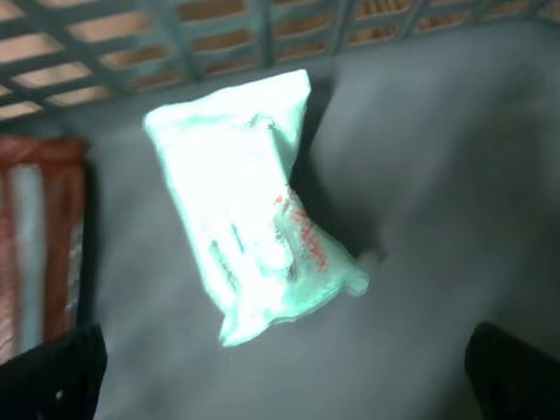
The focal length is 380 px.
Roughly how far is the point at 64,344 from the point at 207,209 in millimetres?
106

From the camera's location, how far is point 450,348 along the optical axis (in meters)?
0.217

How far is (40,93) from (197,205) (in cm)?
8.7

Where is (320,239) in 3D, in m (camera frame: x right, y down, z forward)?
(0.019, 0.014, 0.183)

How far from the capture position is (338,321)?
21.5 cm

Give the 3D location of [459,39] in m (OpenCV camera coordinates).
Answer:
(0.101, -0.096, 0.211)

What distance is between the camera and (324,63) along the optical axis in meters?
0.206

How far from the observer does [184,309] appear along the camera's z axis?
21.3 centimetres

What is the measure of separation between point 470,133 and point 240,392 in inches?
7.78

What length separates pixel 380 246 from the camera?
0.215 metres

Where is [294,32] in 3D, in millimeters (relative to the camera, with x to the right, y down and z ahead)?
(7, -81, 172)

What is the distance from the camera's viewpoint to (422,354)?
217 millimetres

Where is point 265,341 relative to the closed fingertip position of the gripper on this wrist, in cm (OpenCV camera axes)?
(-0.8, 4.1, 12.0)

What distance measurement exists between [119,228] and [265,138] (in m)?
0.099

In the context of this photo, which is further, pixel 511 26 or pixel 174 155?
pixel 511 26

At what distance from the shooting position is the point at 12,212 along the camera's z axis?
176 millimetres

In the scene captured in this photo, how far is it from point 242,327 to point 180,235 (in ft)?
0.201

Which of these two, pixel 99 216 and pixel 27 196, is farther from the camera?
pixel 99 216

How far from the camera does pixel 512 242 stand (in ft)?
0.709

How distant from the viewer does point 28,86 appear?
0.165 metres

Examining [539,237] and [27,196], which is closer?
[27,196]

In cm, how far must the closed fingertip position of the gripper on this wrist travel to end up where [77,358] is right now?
4.7

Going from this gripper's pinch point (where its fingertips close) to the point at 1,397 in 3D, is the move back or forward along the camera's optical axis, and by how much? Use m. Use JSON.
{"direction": "back", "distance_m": 0.031}

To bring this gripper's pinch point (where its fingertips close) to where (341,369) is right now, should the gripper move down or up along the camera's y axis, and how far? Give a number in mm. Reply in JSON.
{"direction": "down", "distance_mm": 57}

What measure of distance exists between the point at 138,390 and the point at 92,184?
118mm
